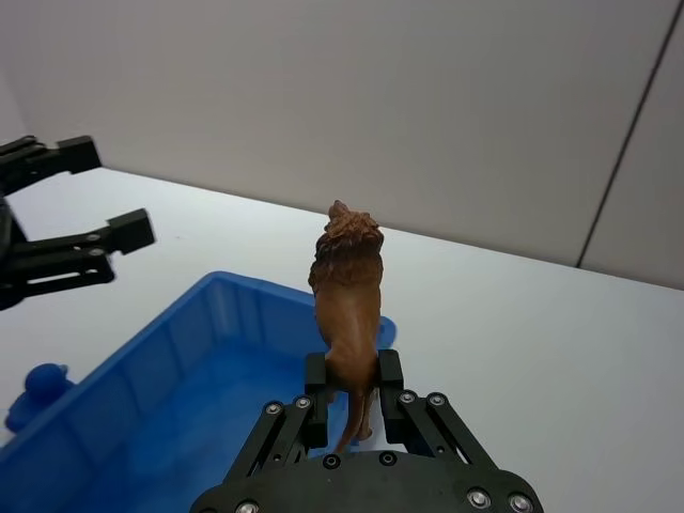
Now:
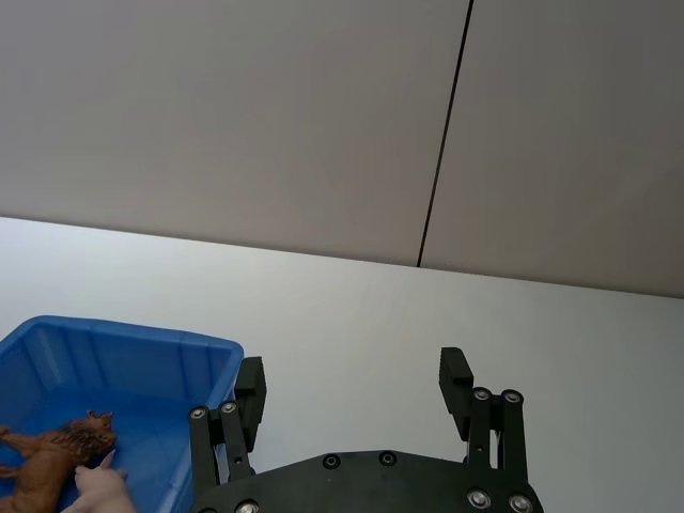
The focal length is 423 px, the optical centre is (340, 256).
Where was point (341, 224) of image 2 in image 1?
[494, 213]
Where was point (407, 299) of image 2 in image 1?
[564, 301]
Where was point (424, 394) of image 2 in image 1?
[582, 407]
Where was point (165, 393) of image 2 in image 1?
hidden
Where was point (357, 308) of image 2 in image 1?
[506, 303]
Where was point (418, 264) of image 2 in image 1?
[578, 263]
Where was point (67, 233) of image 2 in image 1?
[233, 203]
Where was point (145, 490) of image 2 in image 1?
hidden
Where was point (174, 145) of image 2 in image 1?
[334, 125]
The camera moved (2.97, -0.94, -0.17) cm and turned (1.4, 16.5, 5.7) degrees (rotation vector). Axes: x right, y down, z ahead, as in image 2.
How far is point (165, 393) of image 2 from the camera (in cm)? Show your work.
Same point in image 1: hidden, so can't triangulate
Depth: about 36.1 cm
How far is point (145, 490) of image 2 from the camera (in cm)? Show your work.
Same point in image 1: hidden, so can't triangulate
Depth: about 29.8 cm
